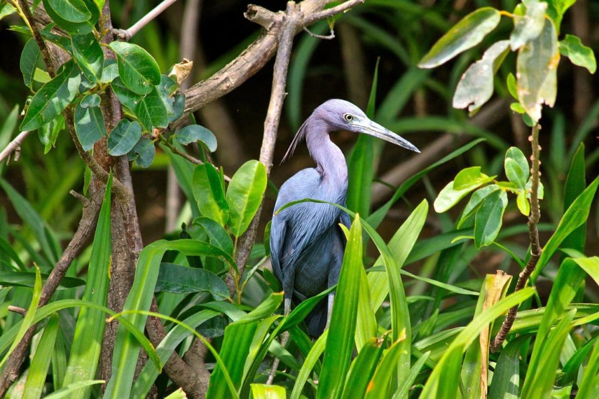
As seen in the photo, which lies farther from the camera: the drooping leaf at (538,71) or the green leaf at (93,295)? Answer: The green leaf is farther.
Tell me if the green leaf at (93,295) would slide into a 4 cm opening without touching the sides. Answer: yes
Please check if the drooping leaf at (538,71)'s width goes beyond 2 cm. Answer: yes
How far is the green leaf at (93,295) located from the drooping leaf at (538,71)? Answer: My estimate is 58.0 cm.
